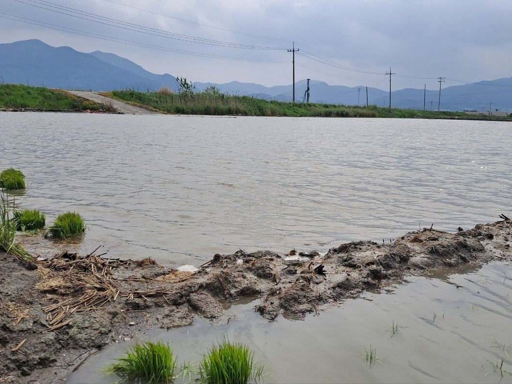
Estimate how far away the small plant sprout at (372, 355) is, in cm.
357.6
